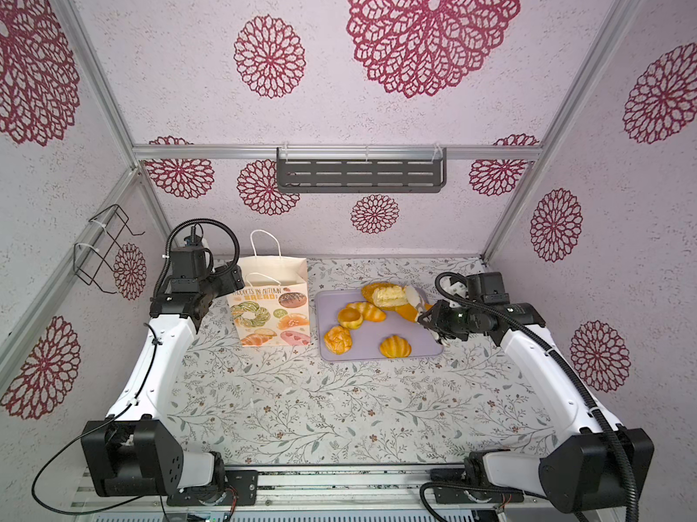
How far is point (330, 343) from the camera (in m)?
0.955
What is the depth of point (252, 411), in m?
0.875
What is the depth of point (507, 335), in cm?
54.2
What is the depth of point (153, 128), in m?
0.904
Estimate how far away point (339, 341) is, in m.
0.962
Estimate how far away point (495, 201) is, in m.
1.105
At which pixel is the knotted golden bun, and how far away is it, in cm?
(338, 339), 96.6 cm
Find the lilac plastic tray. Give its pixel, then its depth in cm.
(366, 344), 99.5 cm
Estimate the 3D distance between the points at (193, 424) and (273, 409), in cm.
20.9
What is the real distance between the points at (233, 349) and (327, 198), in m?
0.578
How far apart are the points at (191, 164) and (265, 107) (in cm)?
29.4
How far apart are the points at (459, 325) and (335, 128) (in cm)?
62.4
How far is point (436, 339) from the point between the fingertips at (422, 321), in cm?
8.6
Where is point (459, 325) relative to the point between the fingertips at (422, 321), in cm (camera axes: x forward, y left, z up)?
-13.4, -3.6, 0.6
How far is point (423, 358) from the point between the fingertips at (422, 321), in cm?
20.1
